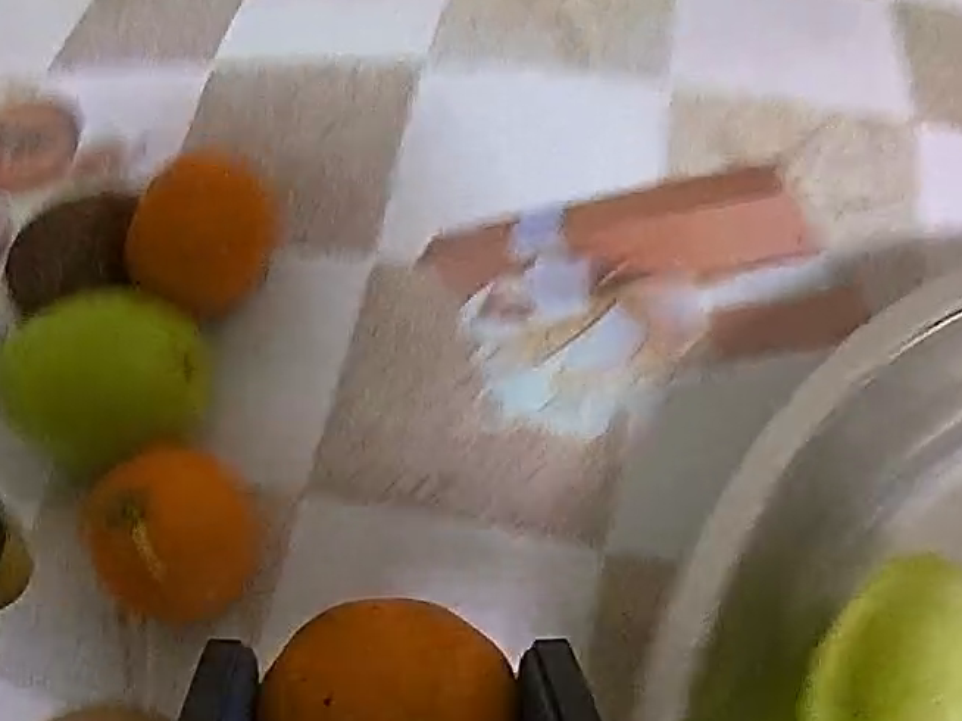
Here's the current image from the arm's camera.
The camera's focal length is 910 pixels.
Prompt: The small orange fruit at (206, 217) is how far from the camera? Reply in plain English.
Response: As far as I can tell, the small orange fruit at (206, 217) is 19.5 cm from the camera.

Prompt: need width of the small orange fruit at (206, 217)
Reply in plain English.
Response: The physical width of the small orange fruit at (206, 217) comes out to 3.3 cm.

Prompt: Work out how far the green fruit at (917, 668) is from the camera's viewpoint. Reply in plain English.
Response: In this image, the depth of the green fruit at (917, 668) is roughly 12.3 cm.

